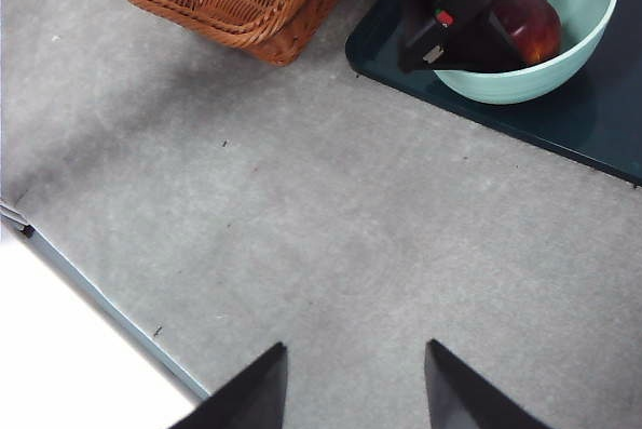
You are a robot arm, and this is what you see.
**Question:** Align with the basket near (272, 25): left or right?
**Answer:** Left.

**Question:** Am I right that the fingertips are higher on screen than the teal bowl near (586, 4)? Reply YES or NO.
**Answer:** NO.

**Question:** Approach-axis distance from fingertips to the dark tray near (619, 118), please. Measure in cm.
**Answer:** 21.0 centimetres.

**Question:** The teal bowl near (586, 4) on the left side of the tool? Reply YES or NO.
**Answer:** NO.

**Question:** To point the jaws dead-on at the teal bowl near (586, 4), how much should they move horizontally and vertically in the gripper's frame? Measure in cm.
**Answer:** Right: 14.6 centimetres and up: 9.9 centimetres.

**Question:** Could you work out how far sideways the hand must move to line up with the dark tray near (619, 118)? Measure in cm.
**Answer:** Right: 16.6 centimetres.

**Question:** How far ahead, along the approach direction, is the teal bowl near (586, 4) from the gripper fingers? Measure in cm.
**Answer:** 23.7 centimetres.

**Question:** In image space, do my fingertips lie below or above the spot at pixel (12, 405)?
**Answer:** Above.

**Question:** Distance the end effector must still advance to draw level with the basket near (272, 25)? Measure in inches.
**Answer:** 11.0 inches.

